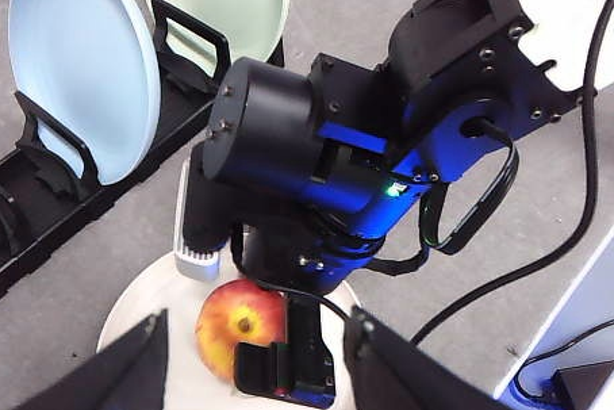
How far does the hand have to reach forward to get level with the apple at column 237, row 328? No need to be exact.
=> Approximately 25 cm.
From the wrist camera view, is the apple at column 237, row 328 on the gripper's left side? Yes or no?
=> Yes.
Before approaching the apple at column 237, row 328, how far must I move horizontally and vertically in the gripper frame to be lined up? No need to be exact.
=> Left 1 cm; down 16 cm.
